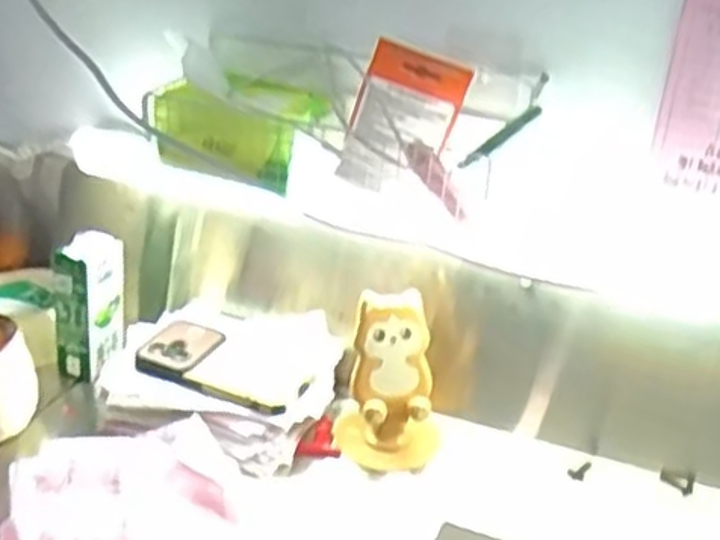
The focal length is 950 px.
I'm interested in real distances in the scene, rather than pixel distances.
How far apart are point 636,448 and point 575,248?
202mm

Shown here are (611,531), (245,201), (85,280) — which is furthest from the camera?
(245,201)

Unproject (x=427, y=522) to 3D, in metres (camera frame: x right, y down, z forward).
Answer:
(0.058, 0.217, 0.812)

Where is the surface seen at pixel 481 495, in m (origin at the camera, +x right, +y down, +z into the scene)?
(0.107, 0.198, 0.832)

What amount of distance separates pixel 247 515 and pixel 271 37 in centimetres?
41.6

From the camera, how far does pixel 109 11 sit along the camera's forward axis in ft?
2.823

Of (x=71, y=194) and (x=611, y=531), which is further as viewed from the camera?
(x=71, y=194)

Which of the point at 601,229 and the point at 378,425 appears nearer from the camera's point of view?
the point at 601,229

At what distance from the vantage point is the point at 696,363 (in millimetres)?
779

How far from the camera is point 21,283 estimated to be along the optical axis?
1000 millimetres

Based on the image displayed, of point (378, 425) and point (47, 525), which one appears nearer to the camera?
point (47, 525)

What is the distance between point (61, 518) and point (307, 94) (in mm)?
396

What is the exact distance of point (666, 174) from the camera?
732mm

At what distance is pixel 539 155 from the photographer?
0.732 meters

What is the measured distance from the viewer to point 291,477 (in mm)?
822

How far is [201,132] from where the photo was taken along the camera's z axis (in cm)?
79.2

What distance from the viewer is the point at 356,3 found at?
0.826 metres

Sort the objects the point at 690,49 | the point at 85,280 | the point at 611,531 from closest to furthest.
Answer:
the point at 690,49, the point at 611,531, the point at 85,280

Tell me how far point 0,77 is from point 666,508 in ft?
2.589

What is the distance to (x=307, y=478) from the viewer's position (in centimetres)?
82.4

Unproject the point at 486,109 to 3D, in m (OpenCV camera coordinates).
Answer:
(0.102, -0.129, 0.768)

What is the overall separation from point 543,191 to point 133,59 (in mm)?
397

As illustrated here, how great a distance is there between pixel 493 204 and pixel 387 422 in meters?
0.235
